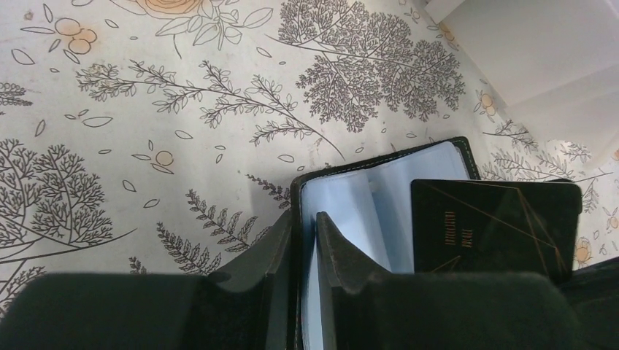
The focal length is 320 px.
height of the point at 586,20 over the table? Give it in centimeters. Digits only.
6.8
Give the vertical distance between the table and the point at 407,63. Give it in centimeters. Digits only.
0.0
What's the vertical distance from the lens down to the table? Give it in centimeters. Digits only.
15.6
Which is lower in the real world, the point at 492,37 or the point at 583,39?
point at 492,37
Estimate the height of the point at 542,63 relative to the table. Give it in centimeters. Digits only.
3.9
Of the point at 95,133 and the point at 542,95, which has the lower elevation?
point at 95,133
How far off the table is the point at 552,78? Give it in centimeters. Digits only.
3.9
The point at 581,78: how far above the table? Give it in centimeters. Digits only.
5.2
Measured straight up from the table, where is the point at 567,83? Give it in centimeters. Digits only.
4.4
